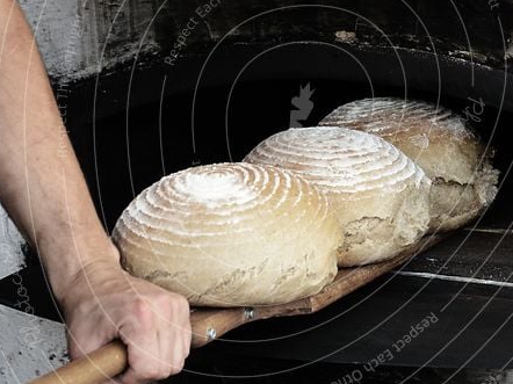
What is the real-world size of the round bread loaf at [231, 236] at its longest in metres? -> 0.23 m
